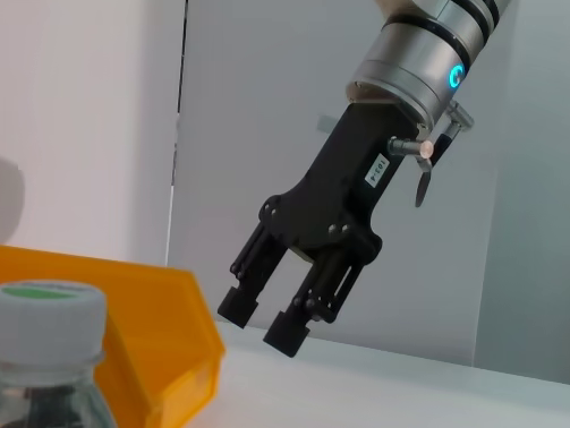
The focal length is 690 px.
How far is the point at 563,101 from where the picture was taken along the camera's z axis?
95.29 inches

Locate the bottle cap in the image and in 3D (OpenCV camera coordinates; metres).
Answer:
(43, 322), at (-0.064, 0.029, 0.186)

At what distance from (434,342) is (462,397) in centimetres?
15.2

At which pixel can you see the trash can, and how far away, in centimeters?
[139, 337], 56.0 centimeters

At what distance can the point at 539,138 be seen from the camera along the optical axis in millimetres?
2450

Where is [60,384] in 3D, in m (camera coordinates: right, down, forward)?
(-0.061, 0.047, 0.190)

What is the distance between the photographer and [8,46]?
59.5cm

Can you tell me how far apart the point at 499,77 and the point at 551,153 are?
1776 mm

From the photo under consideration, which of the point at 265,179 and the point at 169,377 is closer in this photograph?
the point at 169,377

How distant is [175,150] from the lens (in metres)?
0.914

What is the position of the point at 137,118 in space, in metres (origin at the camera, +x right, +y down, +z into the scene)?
(-0.172, -0.112, 0.816)

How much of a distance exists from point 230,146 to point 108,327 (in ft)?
1.626

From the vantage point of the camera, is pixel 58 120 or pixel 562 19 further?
pixel 562 19

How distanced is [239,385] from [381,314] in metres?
0.257

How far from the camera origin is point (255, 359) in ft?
2.475

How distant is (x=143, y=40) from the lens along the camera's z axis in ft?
2.634

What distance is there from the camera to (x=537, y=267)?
2483 mm

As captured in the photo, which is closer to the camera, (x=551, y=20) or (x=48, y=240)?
(x=48, y=240)

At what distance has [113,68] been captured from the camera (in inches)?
29.67
